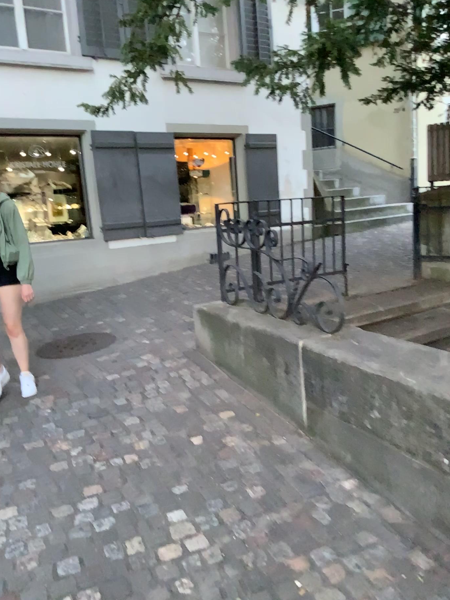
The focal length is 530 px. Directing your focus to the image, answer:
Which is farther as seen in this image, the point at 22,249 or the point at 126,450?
the point at 22,249

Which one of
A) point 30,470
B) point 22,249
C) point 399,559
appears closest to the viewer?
point 399,559

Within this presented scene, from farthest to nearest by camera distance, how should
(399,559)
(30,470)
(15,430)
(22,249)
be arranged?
1. (22,249)
2. (15,430)
3. (30,470)
4. (399,559)

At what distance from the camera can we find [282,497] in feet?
8.08

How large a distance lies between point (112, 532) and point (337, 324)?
5.74 feet

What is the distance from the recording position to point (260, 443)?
2.95 meters

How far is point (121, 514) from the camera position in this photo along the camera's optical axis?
7.81 ft

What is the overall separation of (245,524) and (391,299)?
324 cm

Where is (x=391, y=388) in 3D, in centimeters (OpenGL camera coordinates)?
(72, -38, -229)

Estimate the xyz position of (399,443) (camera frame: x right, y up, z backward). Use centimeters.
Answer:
(75, -62, -229)

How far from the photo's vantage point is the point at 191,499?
2470 millimetres

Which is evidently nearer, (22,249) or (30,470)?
(30,470)

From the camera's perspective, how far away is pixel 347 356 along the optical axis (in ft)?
8.60

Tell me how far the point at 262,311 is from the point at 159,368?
94 cm

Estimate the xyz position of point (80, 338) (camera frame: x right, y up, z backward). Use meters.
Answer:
(-1.32, -0.36, -4.79)

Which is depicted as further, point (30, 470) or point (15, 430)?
point (15, 430)

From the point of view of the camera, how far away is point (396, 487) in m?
2.33

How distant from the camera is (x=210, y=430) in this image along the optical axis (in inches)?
122

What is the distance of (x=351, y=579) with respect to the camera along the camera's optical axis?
1.96 m

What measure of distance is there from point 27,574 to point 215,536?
745 millimetres

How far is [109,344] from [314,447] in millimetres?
2395

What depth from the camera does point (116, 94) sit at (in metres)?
2.79

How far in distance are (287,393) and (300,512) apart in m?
0.87
